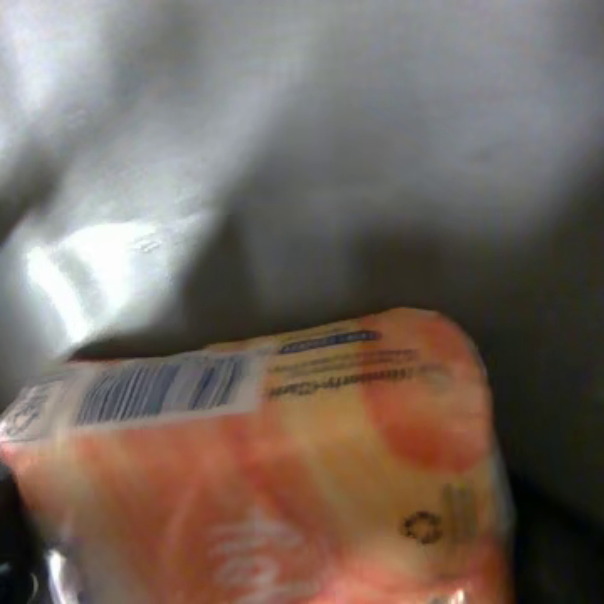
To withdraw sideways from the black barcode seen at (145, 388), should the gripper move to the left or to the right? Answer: Right
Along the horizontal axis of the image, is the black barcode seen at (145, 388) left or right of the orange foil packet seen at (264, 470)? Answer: Left
